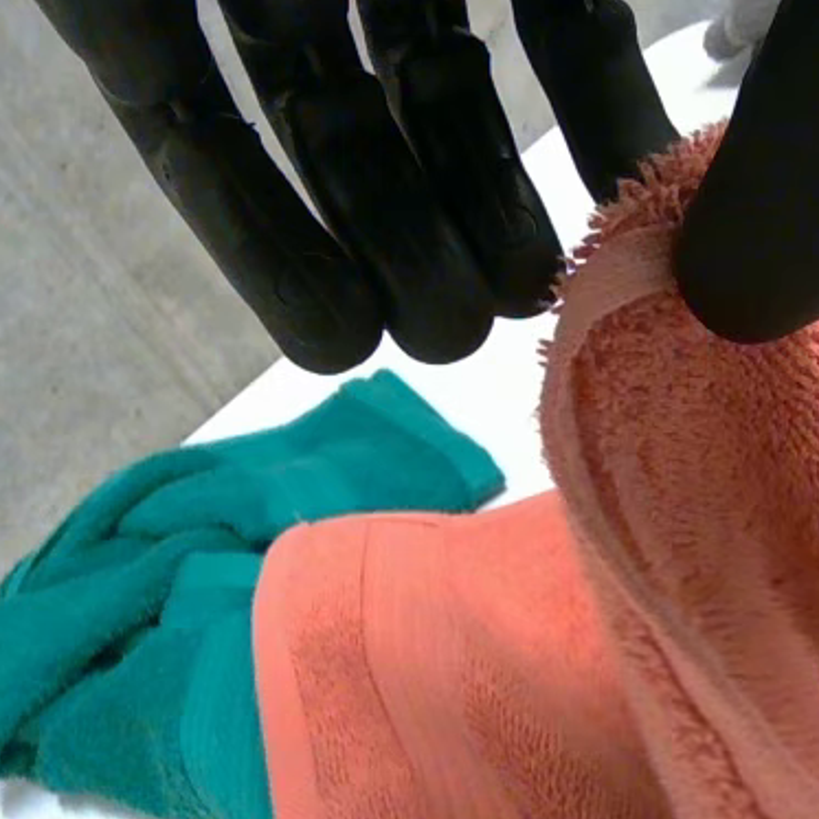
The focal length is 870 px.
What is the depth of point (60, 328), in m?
0.589
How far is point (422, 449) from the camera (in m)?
0.428
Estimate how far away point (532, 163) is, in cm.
81.1
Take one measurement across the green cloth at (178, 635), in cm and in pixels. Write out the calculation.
Real size: about 23.2 cm
Opposite edges: (82, 793), (323, 400)
Size in pixels = sqrt((323 - 82)^2 + (793 - 400)^2) = 461 px
